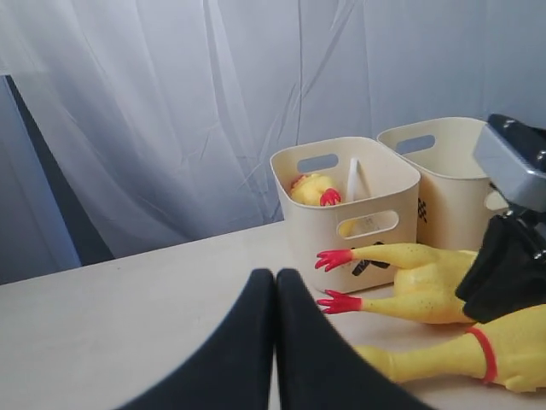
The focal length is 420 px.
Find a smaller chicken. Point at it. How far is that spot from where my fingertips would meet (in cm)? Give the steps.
Where the fingertips would meet: at (277, 298), depth ≈ 12.0 cm
Smaller chicken: at (429, 275), depth ≈ 47.8 cm
Ahead = object depth - fingertip depth = 47.8 - 12.0 = 35.8 cm
Right of the fingertips ≈ 17.6 cm
Down from the fingertips ≈ 6.9 cm
Total distance = sqrt(ahead^2 + right^2 + down^2) = sqrt(35.8^2 + 17.6^2 + 6.9^2) = 40.5 cm
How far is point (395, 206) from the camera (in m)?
0.515
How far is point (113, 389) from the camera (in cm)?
48.5
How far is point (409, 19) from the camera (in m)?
0.826
